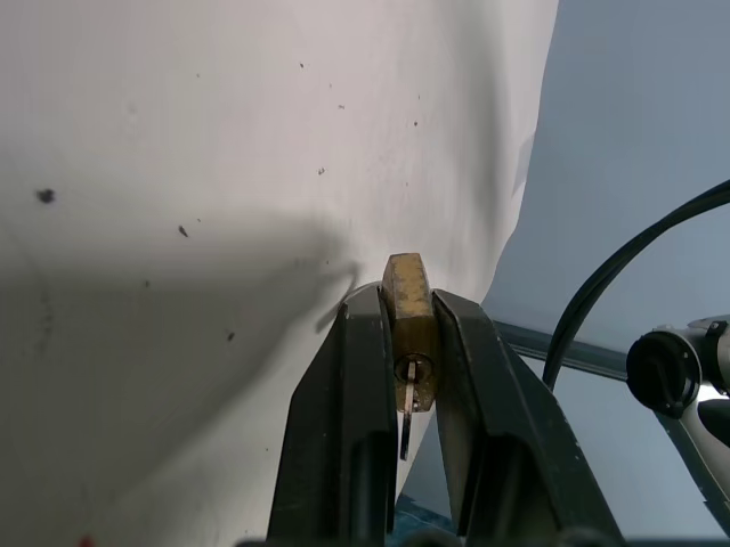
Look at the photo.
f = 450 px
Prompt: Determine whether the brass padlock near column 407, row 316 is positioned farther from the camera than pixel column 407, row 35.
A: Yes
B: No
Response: B

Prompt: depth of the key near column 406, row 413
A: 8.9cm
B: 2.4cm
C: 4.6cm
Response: A

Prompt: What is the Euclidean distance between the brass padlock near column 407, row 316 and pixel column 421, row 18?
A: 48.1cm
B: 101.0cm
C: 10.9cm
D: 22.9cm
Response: C

